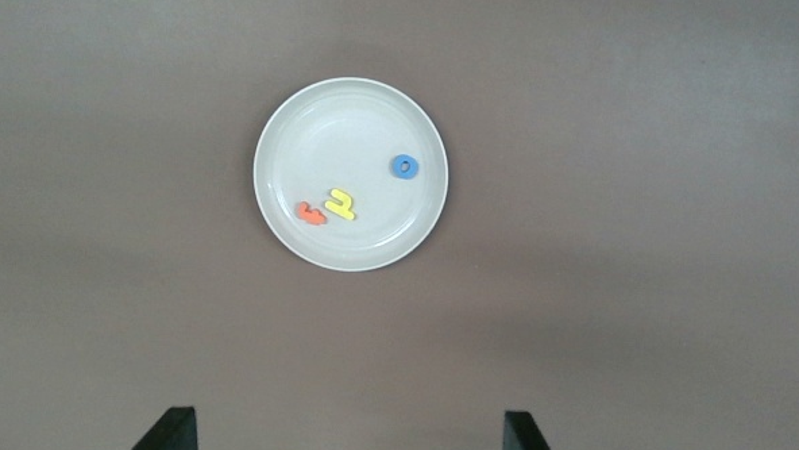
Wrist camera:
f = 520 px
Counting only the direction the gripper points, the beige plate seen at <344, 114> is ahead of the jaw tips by 39.1 centimetres.
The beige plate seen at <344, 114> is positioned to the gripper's left.
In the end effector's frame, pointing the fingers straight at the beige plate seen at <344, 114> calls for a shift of 3.1 centimetres left and 13.6 centimetres up.
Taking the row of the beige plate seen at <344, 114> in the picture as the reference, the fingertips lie below it.
